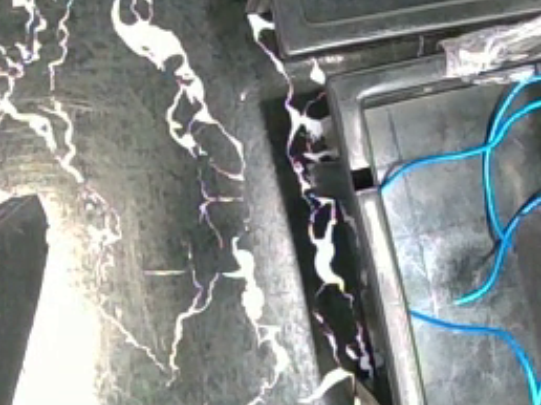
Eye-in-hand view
Please tell me the depth of the spot at pixel (263, 263) as seen from the camera. Measure in inches.
13.4
From this vantage point, how far off is the spot at pixel (124, 236)? Measure in inches.
13.2
Tell me which of the spot at pixel (391, 399) and the spot at pixel (535, 87) sits nearer to the lens.
spot at pixel (391, 399)
How far off is the spot at pixel (357, 336) from whoever took this picture? Measure in inches.
13.6
